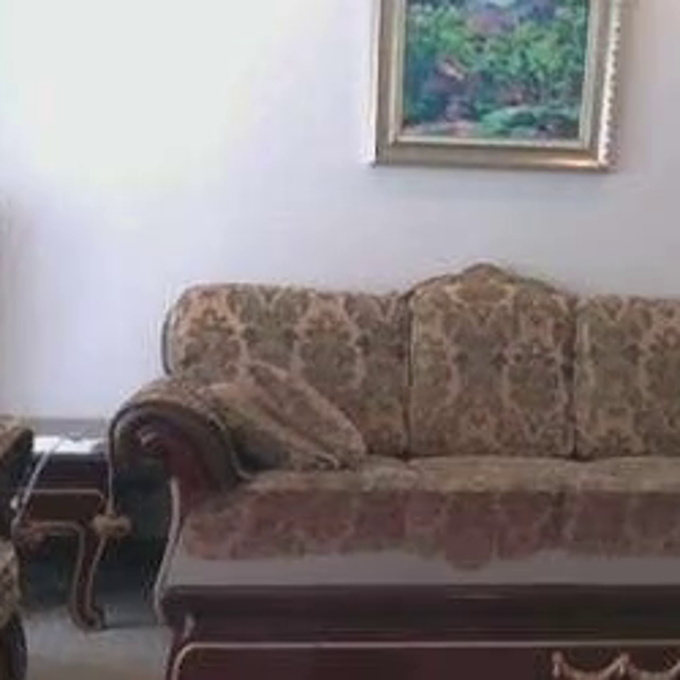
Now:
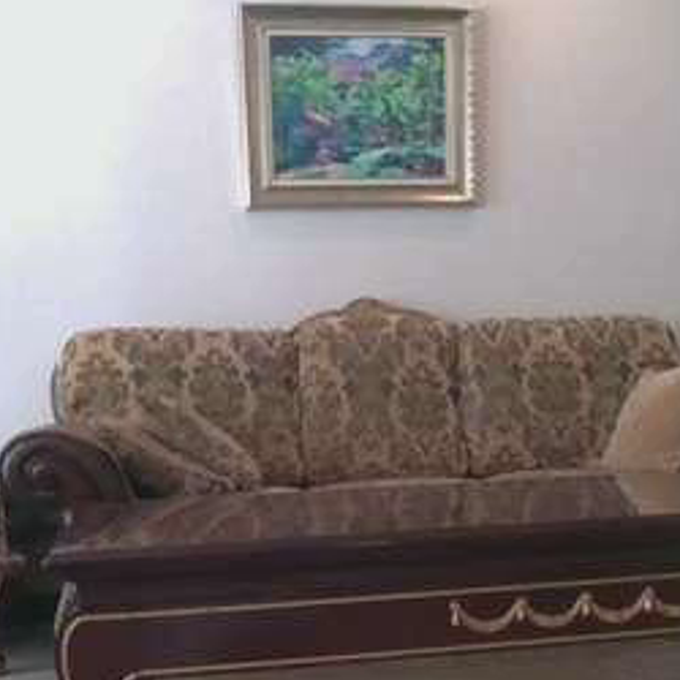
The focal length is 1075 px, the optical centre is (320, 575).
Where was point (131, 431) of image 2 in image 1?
[240, 400]
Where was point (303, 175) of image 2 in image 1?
[430, 131]
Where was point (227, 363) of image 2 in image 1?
[339, 327]
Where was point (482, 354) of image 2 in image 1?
[599, 334]
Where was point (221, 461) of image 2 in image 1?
[328, 437]
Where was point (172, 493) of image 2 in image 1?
[277, 466]
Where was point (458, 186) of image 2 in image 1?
[591, 150]
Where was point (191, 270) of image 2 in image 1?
[309, 225]
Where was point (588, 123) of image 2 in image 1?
out of view
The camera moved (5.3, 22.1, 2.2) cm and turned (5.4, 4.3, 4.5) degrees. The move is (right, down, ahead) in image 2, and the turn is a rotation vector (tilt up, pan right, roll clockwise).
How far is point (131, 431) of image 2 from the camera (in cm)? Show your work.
In image 1: (240, 400)
Lens distortion: small
With the camera's turn undone = (240, 400) rotated by (-5.4, -4.3, -4.5) degrees = (150, 512)
Parallax in y = 512 - 431 = 81 px
Pixels from centre = 512 - 575 = -63 px
Depth = (focal length * move down - pixels from centre * move ahead) / parallax = (1075 * 22.1 - (-63) * 2.2) / 81 = (23757.5 - (-138.6)) / 81 = 23896.1 / 81 = 295.0 cm
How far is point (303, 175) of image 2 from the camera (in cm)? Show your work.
In image 1: (430, 131)
Lens distortion: small
With the camera's turn undone = (430, 131) rotated by (-5.4, -4.3, -4.5) degrees = (317, 243)
Parallax in y = 243 - 175 = 68 px
Pixels from centre = 243 - 575 = -332 px
Depth = (focal length * move down - pixels from centre * move ahead) / parallax = (1075 * 22.1 - (-332) * 2.2) / 68 = (23757.5 - (-730.4)) / 68 = 24487.9 / 68 = 360.1 cm
